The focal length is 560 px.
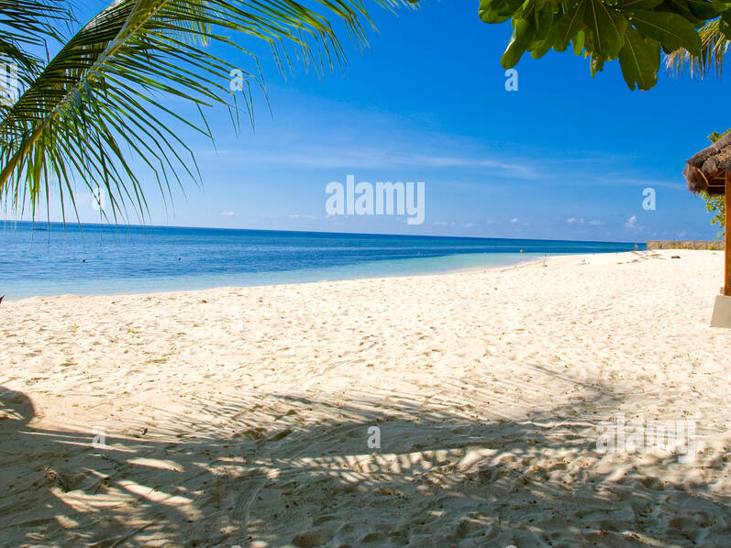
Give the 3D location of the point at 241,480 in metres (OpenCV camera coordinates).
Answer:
(-0.63, 1.05, 2.91)

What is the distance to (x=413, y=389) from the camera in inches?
181

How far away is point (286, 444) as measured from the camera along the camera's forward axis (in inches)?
134

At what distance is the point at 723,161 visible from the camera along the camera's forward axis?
7.58 meters

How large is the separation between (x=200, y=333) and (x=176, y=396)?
2824mm

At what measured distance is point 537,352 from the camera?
19.5 ft

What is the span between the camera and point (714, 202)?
24.5 metres

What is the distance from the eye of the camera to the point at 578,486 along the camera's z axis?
281 cm

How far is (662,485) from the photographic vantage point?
2810 mm

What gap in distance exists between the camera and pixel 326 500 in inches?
106

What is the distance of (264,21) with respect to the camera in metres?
3.07

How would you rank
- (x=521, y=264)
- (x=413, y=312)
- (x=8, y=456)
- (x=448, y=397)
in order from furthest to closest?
(x=521, y=264), (x=413, y=312), (x=448, y=397), (x=8, y=456)

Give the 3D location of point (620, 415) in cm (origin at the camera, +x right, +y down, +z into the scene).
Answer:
(177, 98, 389)

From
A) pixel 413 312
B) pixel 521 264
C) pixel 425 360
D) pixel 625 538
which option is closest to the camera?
pixel 625 538

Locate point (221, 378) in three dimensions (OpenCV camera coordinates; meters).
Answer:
(-1.26, 0.92, 4.99)

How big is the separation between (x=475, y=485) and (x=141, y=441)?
2.00 metres

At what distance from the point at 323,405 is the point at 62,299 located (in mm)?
8216

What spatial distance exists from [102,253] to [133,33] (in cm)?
3548

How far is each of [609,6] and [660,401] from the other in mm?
3583

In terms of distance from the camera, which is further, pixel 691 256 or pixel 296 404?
pixel 691 256

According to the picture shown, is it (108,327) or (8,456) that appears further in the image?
(108,327)

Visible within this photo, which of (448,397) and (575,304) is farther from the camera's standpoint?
(575,304)

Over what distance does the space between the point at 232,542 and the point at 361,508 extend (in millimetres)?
595
